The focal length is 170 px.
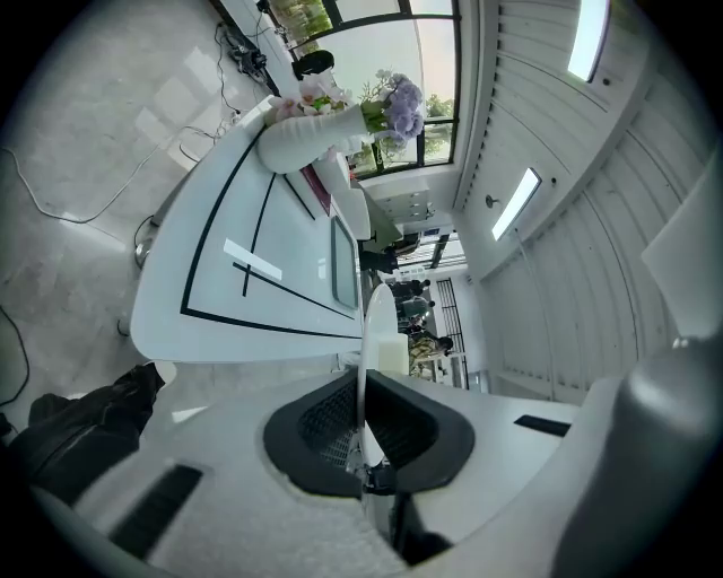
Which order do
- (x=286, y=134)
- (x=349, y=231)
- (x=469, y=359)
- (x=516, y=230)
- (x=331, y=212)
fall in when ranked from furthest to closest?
(x=469, y=359)
(x=516, y=230)
(x=349, y=231)
(x=331, y=212)
(x=286, y=134)

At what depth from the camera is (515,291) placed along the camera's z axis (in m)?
2.277

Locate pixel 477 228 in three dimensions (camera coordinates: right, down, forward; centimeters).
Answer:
(255.1, -125.4, 324.3)

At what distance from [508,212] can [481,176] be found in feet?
4.786

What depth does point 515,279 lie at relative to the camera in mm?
2241

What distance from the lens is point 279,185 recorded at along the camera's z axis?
31.0cm

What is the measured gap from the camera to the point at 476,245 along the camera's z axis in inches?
136.31

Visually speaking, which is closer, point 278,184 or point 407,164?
point 278,184

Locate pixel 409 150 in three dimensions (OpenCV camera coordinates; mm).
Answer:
(927, -2597, 2723)

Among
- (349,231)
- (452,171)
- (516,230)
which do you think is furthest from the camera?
(452,171)

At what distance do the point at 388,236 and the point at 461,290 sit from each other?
5.120 meters

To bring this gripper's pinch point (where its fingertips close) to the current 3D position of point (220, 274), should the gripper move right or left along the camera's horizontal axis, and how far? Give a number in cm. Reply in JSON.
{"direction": "left", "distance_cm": 18.2}

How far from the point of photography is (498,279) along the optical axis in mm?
2792

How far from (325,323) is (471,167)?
12.827ft

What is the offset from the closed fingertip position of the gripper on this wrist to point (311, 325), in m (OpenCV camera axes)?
(-0.122, 0.039, 0.266)

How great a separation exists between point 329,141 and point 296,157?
6.7 centimetres

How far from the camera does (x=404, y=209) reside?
3298mm

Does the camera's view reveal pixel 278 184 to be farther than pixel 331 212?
No

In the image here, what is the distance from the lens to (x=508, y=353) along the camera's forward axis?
2.524 metres

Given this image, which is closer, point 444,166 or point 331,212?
point 331,212

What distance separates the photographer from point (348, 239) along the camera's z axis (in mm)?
807

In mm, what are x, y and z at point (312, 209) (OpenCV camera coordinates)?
(-133, -207, 433)

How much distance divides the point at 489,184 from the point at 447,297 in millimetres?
5177

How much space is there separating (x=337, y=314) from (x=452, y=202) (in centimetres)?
444.5

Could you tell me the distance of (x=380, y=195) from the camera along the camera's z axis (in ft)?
9.932

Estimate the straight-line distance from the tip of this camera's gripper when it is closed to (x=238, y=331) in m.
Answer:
0.187

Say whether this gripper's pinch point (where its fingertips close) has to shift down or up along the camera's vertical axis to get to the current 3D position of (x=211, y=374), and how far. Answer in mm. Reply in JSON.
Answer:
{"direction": "down", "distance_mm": 426}
